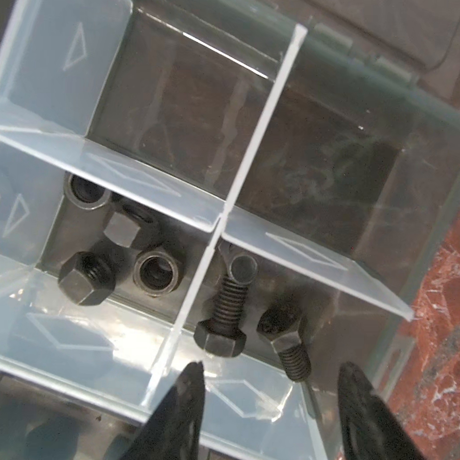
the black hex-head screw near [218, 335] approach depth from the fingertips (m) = 0.034
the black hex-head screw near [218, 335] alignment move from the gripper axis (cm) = left: 2.1; down: 2.1
